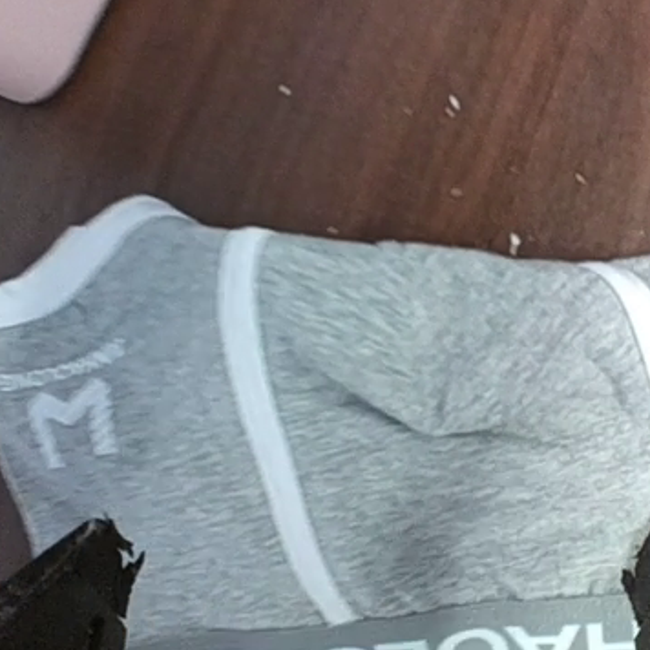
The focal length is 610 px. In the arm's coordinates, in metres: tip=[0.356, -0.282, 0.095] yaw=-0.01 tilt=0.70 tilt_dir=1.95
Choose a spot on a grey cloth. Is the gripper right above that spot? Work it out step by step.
Grey cloth: pixel (462, 395)
Where the gripper would land: (453, 499)
Error right in the picture ≈ 0.004 m
Error up in the picture ≈ 0.028 m
Picture right, in the arm's axes = (cos(yaw), sin(yaw)) = (cos(-0.01), sin(-0.01)) = (1.000, -0.010)
Picture up, in the arm's axes = (-sin(yaw), cos(yaw)) = (0.010, 1.000)
Move = error right * picture right + error up * picture up = 0.004 * (1.000, -0.010) + 0.028 * (0.010, 1.000) = (0.004, 0.028) m
New position = tip + move = (0.356, -0.282) + (0.004, 0.028) = (0.360, -0.254) m
Length of the move = sqrt(0.004^2 + 0.028^2) = 0.028 m
Lined up (within 0.02 m)? 0.028 >= 0.02, so no
